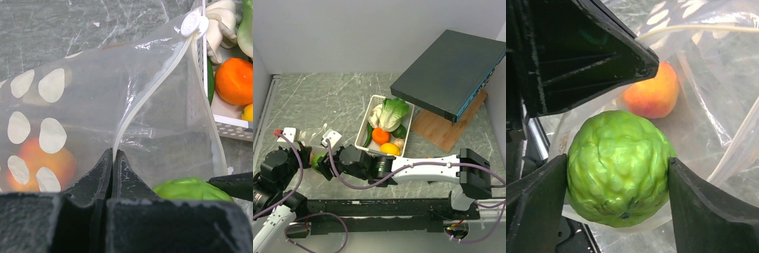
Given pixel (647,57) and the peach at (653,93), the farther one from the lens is the peach at (653,93).
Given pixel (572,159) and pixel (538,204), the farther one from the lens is pixel (572,159).
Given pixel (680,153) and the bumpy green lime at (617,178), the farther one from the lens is pixel (680,153).
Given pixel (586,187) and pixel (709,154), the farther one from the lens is pixel (709,154).
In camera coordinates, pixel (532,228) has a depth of 9.1 cm.
